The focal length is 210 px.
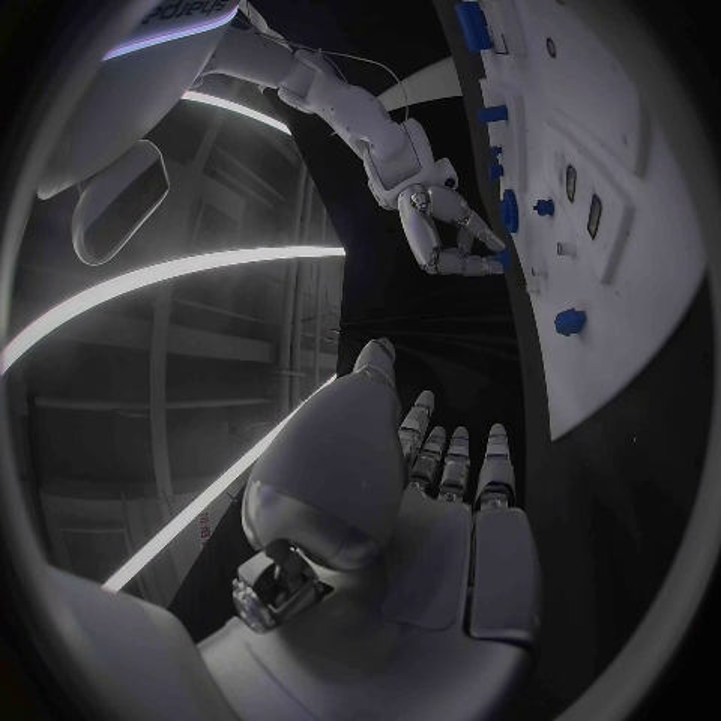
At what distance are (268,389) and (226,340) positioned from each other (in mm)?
766

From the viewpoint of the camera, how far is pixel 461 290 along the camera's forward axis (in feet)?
3.307

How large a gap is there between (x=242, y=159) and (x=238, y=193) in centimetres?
39.3

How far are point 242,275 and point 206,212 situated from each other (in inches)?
28.92

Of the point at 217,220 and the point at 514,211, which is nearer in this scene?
the point at 514,211

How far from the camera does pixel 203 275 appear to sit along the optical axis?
167.0cm

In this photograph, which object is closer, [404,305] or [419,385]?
[419,385]

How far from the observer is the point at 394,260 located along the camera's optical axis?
134.8 centimetres

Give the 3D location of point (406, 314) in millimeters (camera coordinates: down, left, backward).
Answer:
(-219, -244, -1164)

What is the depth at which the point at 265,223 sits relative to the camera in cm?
222.3

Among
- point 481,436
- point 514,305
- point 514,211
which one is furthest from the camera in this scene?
point 481,436

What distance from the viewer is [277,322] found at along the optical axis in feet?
7.855

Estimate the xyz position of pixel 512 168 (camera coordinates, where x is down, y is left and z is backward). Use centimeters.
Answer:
(-19.3, -18.6, -17.3)

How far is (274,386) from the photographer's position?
2.290 metres

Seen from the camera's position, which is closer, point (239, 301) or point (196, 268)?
point (196, 268)

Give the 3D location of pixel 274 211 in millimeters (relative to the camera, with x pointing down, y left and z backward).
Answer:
(-1600, 1184, -2307)

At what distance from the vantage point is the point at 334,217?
1469mm

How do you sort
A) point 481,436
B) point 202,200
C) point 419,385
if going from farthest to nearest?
point 202,200 > point 419,385 > point 481,436

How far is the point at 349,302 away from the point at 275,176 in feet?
7.149

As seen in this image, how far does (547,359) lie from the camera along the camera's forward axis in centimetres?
17.3

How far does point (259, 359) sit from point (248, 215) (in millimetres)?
1438

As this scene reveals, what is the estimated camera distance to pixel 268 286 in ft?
7.492

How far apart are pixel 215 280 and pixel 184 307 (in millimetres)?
407
